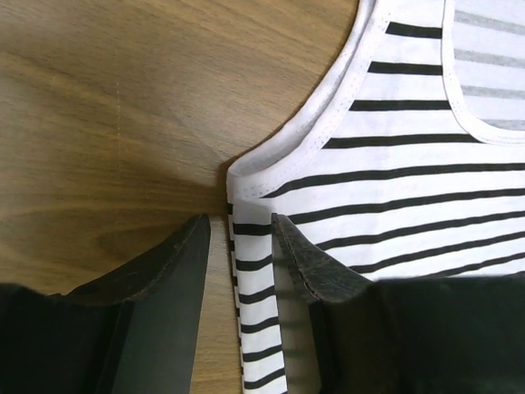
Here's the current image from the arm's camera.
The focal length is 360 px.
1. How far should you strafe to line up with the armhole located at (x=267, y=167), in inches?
0.5 in to the right
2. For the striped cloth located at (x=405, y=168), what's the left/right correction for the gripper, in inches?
3.5 in to the right
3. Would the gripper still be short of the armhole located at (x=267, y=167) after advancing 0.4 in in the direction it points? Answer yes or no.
yes
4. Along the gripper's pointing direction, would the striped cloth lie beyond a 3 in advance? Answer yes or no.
no
